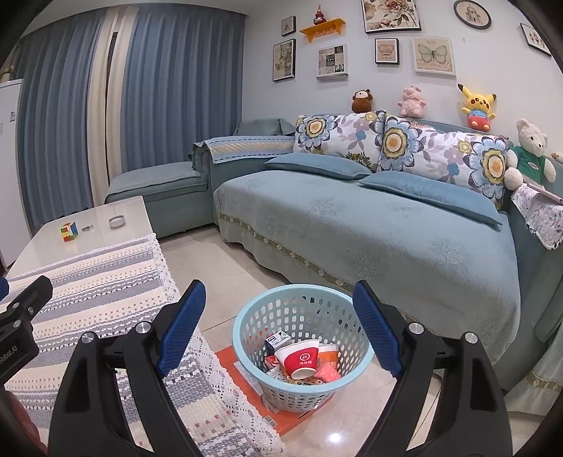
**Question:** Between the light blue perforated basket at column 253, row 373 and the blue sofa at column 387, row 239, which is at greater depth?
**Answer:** blue sofa

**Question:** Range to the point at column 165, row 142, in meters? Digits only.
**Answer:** 2.013

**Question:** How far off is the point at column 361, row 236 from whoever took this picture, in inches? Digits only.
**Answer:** 24.5

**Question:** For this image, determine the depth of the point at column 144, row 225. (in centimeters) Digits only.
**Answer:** 66.4

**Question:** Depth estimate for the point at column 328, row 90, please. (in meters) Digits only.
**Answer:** 1.504

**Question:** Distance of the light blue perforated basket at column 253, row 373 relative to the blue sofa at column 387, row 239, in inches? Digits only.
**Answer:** 19.2

